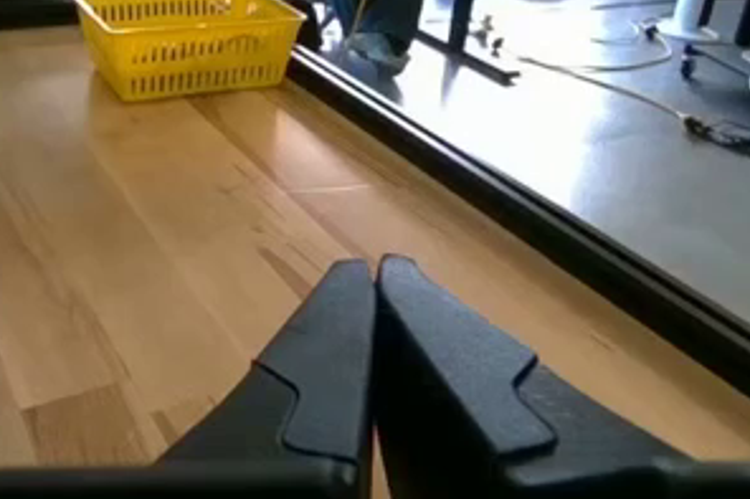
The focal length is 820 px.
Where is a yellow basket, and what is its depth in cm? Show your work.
Pixel: (191, 36)
Edges: (87, 46), (295, 34)
Span in the image = √((295 − 87)² + (46 − 34)²) = 208 px
Real span ≈ 15.3 cm
Depth = focal length × real span / span in the image = 820 × 15.3 / 208 = 60.3 cm
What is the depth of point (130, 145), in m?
0.525
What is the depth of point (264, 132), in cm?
55.8
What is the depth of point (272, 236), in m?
0.439
